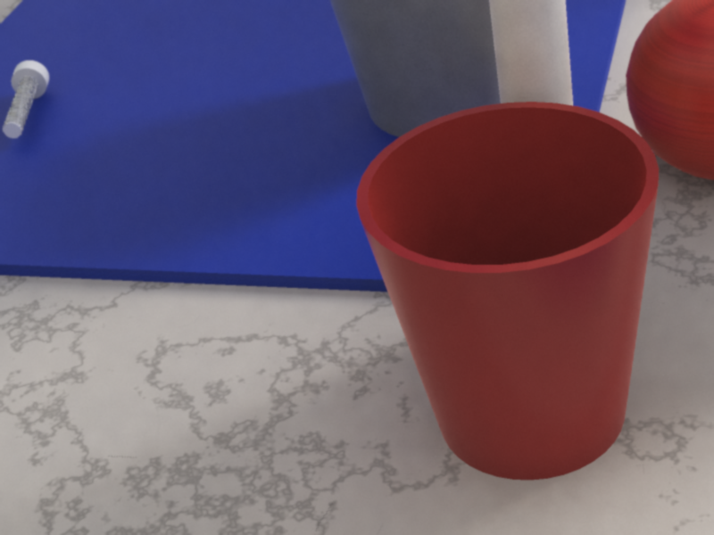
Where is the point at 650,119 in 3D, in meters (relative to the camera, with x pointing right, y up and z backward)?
(0.098, 0.050, -0.443)

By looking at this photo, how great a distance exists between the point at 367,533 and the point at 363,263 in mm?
116

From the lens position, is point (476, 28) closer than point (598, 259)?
No

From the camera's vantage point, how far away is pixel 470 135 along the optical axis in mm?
370

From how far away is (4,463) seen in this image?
0.41 meters

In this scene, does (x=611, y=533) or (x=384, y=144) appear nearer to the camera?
(x=611, y=533)

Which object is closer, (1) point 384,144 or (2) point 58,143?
(1) point 384,144

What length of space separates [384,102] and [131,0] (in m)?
0.20

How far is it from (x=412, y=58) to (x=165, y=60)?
0.521 feet

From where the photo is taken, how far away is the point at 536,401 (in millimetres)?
343

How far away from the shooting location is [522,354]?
0.33 meters

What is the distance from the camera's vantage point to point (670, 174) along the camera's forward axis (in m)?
0.47

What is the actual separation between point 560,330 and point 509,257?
67mm

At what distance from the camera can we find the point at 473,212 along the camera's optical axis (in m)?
0.38

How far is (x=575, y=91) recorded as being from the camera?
0.52 meters

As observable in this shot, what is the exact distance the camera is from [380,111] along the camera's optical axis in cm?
50.8

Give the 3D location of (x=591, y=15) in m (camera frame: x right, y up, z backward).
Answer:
(0.099, 0.107, -0.564)
